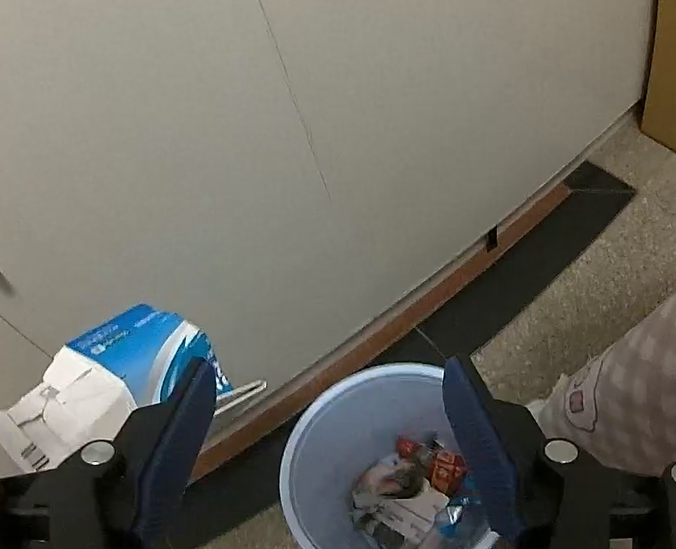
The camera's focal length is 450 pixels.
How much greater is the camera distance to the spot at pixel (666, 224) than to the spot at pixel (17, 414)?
62.3cm

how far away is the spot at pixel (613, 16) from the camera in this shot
64.5cm

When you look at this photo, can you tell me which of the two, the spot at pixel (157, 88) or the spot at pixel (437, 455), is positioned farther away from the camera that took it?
the spot at pixel (437, 455)

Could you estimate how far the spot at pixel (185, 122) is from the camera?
37.9cm

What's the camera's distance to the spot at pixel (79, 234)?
38.0cm

